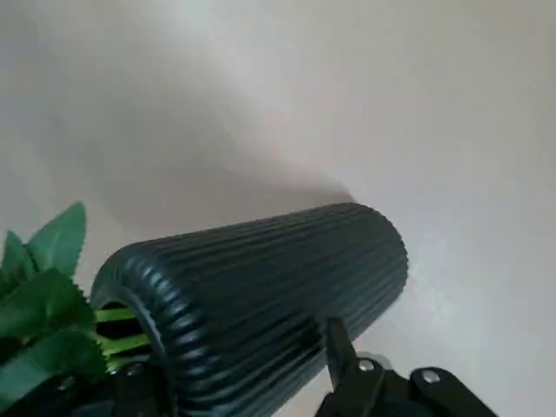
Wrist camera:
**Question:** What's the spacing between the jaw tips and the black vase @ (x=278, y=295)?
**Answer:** approx. 34 mm

